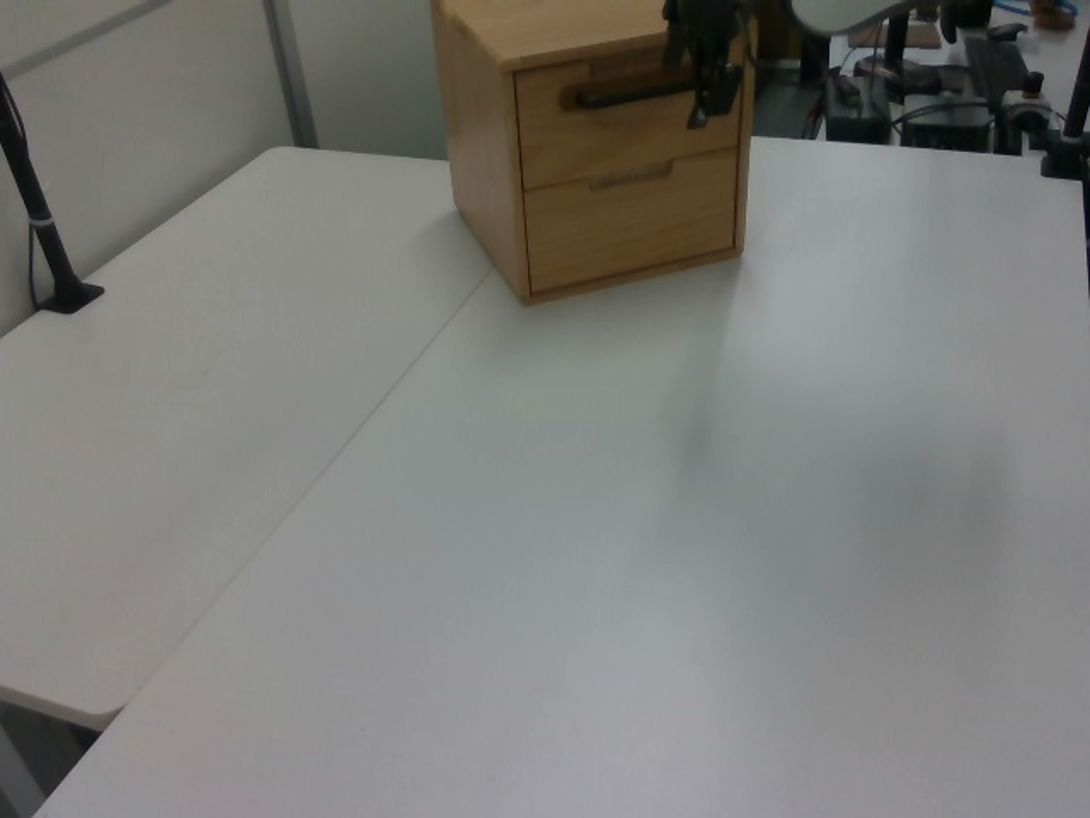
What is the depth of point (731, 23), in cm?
103.3
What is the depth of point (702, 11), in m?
1.03
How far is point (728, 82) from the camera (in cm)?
106.5
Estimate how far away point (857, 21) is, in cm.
88.1
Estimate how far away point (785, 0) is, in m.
0.89
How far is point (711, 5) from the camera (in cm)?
101.7
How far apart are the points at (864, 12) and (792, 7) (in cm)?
6.0
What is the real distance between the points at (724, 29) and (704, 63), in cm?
5.1
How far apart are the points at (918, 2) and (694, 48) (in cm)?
27.0
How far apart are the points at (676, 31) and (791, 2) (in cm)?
24.7
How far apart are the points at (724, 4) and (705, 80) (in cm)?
9.5
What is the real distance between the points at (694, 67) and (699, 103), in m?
0.04
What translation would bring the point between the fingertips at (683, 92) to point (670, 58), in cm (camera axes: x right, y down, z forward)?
-1.4, -4.1, 0.8
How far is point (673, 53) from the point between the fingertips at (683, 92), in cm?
4.6
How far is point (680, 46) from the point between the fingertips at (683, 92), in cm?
5.0
